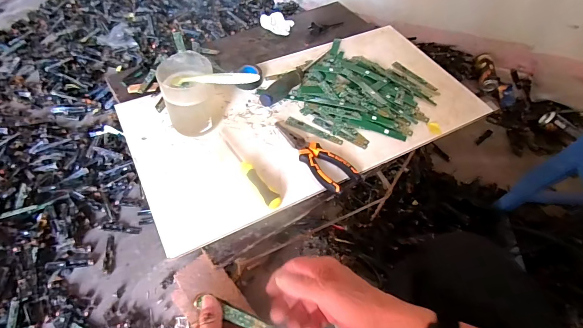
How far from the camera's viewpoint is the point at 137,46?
4.141 feet

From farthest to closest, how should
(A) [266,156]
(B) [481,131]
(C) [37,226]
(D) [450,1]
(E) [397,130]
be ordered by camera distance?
(D) [450,1] → (B) [481,131] → (C) [37,226] → (E) [397,130] → (A) [266,156]

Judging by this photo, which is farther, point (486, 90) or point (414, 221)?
point (486, 90)

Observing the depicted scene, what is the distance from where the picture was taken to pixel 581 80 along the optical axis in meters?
1.073

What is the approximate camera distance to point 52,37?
1.236 metres

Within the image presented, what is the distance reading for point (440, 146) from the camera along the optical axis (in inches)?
42.29

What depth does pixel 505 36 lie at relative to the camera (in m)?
1.233

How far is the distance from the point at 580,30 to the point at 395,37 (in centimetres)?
83.3

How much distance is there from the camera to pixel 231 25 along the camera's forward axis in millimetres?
1303

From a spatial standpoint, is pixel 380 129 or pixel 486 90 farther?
pixel 486 90

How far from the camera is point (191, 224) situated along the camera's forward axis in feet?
1.419

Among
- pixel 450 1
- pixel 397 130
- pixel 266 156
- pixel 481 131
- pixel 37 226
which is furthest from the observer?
pixel 450 1

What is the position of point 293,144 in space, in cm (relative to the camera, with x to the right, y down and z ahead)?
(0.4, -3.0, 50.8)

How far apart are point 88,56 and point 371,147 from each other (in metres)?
1.136

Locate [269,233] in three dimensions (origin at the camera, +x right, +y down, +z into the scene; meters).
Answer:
(-0.030, 0.094, 0.444)

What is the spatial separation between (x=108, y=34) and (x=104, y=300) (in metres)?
0.995

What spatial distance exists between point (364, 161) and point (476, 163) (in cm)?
69.2

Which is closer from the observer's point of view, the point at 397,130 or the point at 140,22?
the point at 397,130

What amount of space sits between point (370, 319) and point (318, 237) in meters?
0.577

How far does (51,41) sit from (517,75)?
170.8cm

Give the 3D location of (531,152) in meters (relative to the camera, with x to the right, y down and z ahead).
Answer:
(0.746, -0.037, 1.045)

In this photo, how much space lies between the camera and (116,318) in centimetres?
73.5

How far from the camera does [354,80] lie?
595 mm
